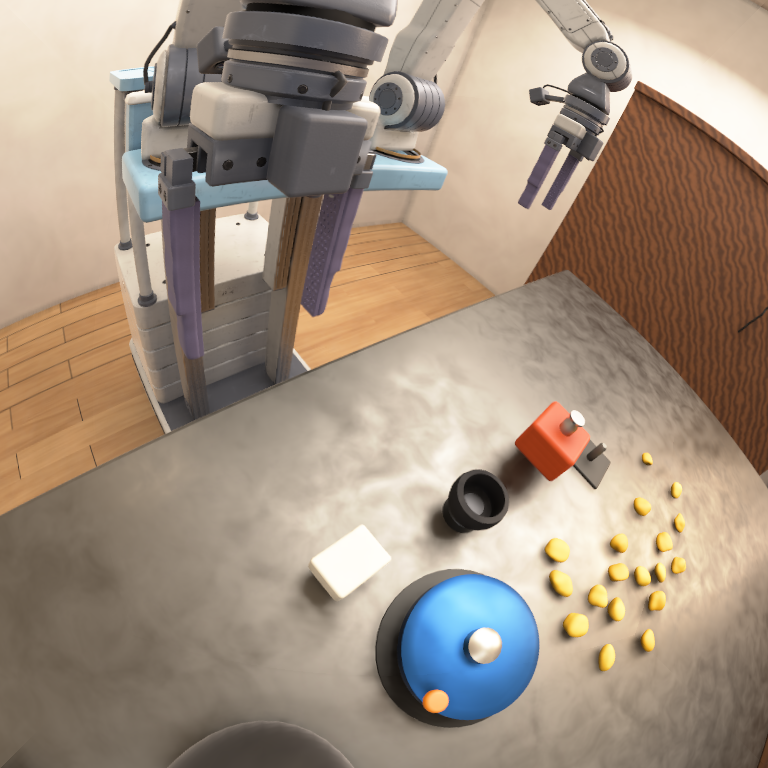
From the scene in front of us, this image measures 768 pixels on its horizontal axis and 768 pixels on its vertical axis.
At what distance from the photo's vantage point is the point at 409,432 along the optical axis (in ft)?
1.718

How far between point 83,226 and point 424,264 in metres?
2.120

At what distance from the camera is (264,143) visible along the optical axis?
0.123 meters

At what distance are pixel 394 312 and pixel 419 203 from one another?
122.5 cm

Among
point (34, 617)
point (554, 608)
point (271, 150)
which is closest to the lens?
point (271, 150)

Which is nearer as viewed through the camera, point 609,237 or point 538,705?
point 538,705

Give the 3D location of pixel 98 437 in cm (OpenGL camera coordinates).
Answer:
(-105.9, -19.8, -108.4)

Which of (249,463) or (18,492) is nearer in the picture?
(249,463)

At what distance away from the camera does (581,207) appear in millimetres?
1354

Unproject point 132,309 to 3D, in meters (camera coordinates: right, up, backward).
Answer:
(-0.642, 0.190, -0.785)

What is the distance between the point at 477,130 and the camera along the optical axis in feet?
6.753

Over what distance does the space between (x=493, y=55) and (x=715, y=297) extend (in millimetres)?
2015

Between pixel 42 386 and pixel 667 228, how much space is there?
8.764 ft

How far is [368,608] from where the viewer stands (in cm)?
35.2

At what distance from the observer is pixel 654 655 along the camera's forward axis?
36.5 cm

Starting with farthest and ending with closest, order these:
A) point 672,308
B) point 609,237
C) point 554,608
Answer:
point 609,237
point 672,308
point 554,608

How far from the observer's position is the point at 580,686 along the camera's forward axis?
1.070 ft

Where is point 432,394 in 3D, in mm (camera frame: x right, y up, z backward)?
(77, -17, -584)

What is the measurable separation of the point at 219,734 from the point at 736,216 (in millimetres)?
1893

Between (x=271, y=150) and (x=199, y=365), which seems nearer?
(x=271, y=150)

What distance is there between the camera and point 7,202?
0.840 meters

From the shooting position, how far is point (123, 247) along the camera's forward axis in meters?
0.854

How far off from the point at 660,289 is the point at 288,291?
1459 mm
